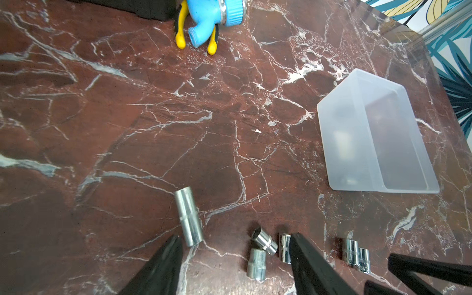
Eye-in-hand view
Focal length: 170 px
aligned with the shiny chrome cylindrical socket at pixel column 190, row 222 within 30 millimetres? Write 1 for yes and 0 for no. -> 0
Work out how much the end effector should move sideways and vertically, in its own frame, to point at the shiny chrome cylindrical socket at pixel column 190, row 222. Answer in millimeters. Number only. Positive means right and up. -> -40, -37
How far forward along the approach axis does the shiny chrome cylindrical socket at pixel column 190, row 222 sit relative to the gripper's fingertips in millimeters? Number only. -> 42
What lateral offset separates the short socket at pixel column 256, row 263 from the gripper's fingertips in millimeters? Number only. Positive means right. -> 20
